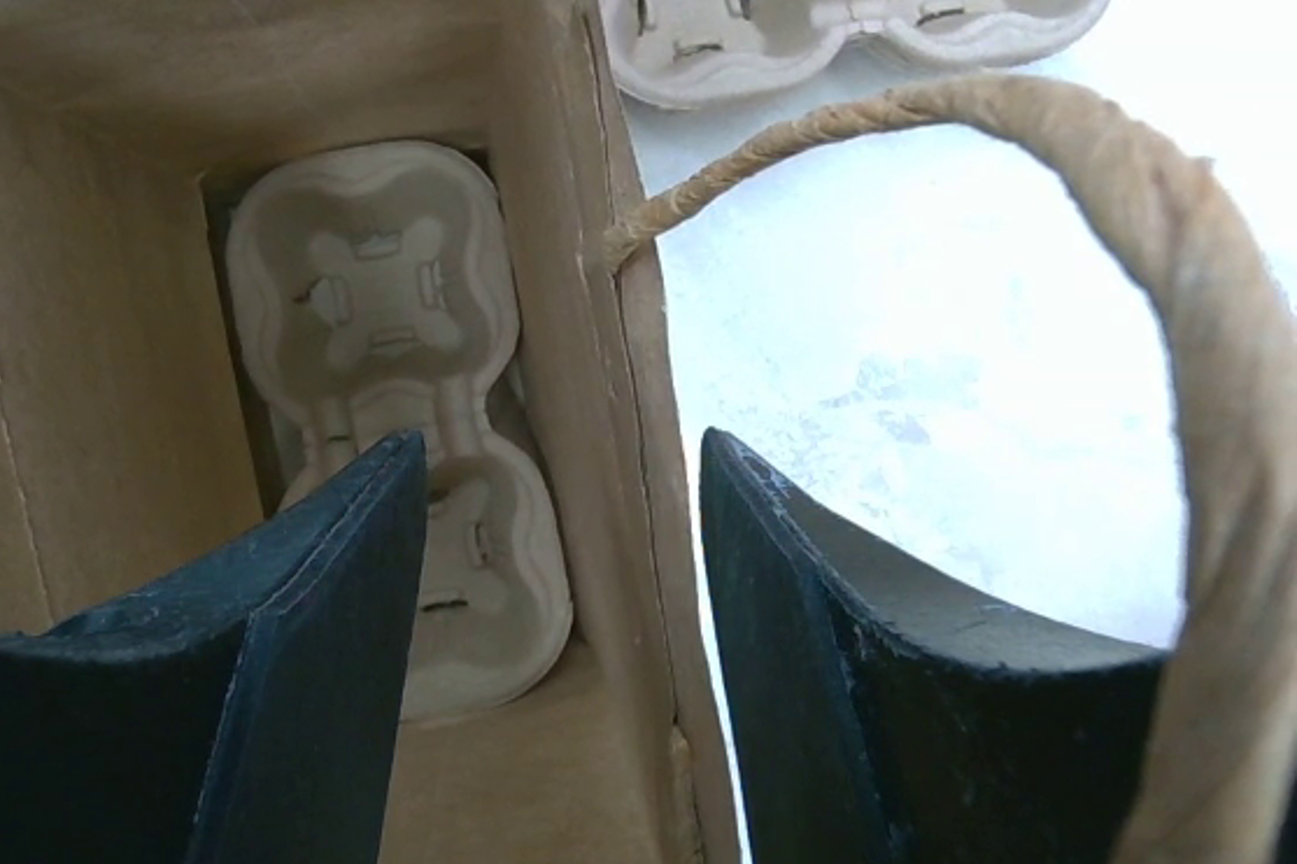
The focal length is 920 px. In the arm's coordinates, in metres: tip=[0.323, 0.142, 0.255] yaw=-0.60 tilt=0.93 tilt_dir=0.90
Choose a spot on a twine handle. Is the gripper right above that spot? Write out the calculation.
Twine handle: at (1216, 832)
Spot straight below the gripper: (512, 411)
Error right in the image ≈ 0.016 m
Error up in the image ≈ -0.007 m
Image right, in the arm's axes = (cos(yaw), sin(yaw)) = (cos(-0.60), sin(-0.60)) = (0.825, -0.565)
Image up, in the arm's axes = (-sin(yaw), cos(yaw)) = (0.565, 0.825)
Move = error right · image right + error up · image up = 0.016 · (0.825, -0.565) + (-0.007) · (0.565, 0.825) = (0.009, -0.015) m
Goal = tip + move = (0.323, 0.142) + (0.009, -0.015) = (0.332, 0.127) m
Distance to move = √(0.009² + (-0.015)²) = 0.017 m
Lined up (within 0.02 m)? 0.017 < 0.02, so yes
